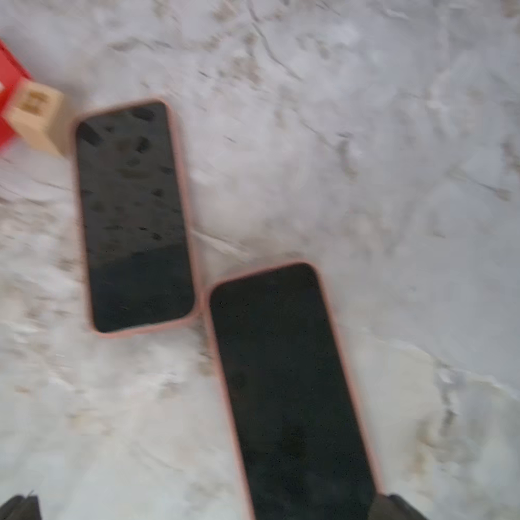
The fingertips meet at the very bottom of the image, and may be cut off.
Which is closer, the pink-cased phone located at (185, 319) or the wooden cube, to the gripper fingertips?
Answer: The pink-cased phone.
